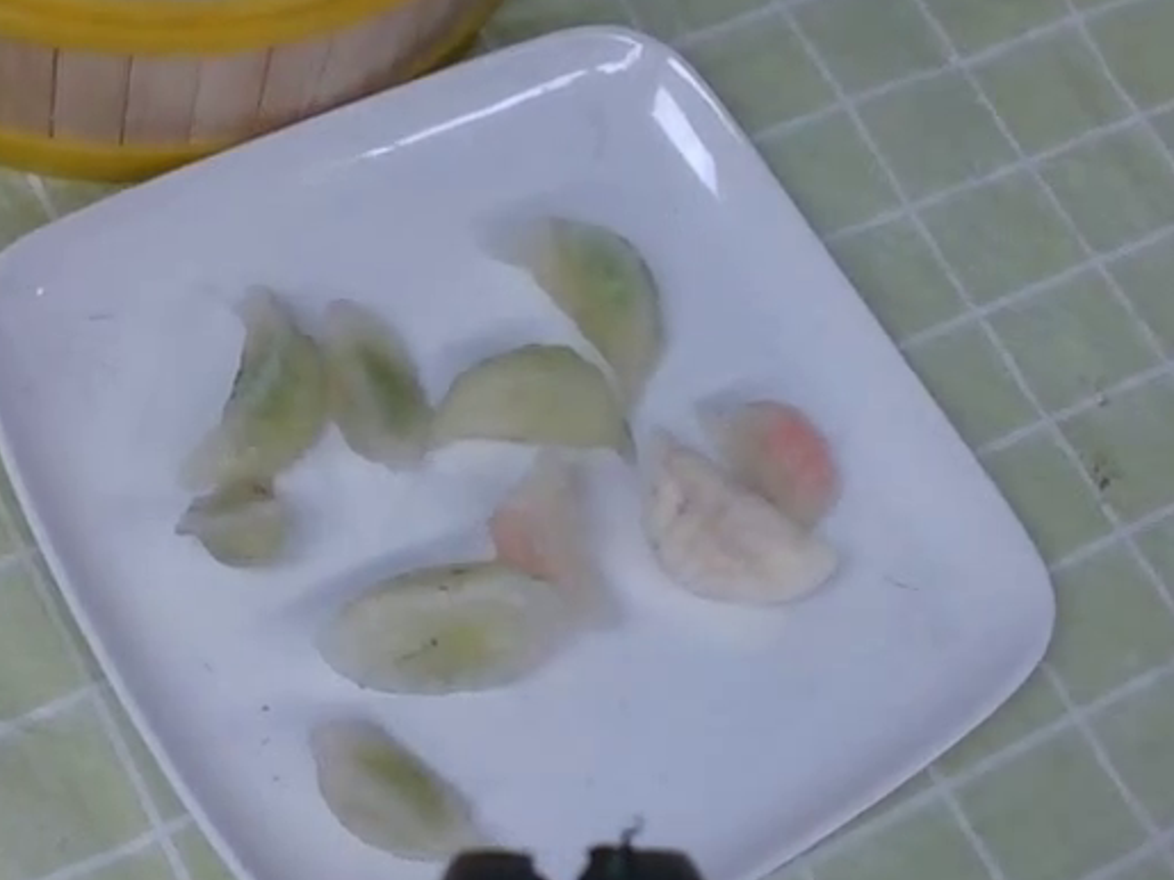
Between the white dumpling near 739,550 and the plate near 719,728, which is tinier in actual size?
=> The white dumpling.
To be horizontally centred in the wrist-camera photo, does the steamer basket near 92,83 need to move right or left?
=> Right.
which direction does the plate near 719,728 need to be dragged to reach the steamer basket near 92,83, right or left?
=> Left.
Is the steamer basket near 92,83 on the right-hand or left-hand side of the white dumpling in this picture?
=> Left.
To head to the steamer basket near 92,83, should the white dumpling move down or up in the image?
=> Up.
